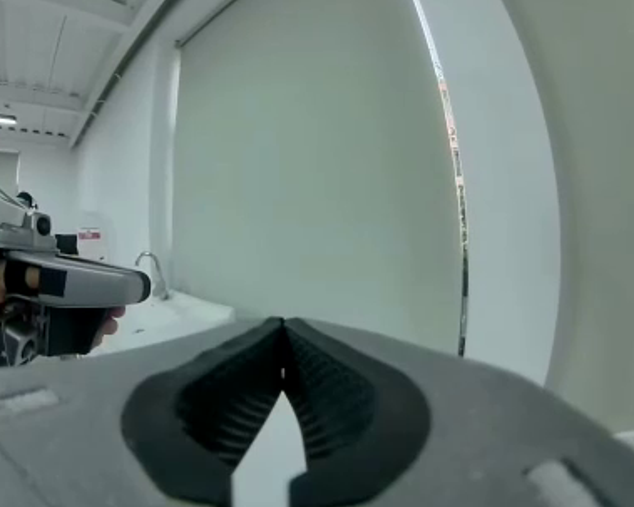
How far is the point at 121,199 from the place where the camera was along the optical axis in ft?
5.508

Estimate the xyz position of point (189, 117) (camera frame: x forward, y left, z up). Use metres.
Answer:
(1.318, 0.803, 0.844)

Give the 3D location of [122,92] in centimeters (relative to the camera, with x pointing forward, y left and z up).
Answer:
(163.2, 182.3, 145.1)

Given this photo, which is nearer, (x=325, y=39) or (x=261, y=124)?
(x=325, y=39)

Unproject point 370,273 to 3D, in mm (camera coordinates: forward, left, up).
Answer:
(889, -183, -71)

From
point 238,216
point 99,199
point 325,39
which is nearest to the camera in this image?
point 325,39

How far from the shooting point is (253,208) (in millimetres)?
1118

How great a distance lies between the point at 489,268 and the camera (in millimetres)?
556

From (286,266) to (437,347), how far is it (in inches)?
24.67

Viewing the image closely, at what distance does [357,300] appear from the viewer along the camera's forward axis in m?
0.929

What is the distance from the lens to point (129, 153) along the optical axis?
5.035ft

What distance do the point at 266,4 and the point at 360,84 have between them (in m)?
0.802

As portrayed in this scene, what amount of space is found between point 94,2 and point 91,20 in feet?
0.493

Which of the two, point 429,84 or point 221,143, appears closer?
point 429,84

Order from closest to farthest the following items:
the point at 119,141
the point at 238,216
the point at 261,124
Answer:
the point at 261,124, the point at 238,216, the point at 119,141

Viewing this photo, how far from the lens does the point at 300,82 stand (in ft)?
2.943

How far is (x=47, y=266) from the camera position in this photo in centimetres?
11.6

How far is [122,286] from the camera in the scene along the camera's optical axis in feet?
0.496

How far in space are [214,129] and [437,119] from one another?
1108 millimetres

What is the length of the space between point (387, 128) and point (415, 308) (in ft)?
1.960

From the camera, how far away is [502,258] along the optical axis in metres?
0.537

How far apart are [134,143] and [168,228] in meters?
0.760

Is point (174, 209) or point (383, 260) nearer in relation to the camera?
point (383, 260)
